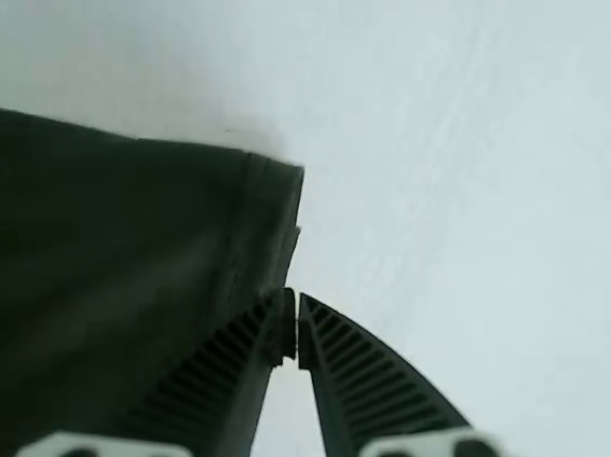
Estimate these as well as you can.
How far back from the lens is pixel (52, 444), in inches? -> 2.9 in
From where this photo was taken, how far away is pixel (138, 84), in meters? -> 0.173 m
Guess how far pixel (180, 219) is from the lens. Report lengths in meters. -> 0.173 m
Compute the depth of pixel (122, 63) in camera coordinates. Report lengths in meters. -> 0.171 m
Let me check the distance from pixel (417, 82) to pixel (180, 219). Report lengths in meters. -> 0.100 m
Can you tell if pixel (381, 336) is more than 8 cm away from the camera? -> yes
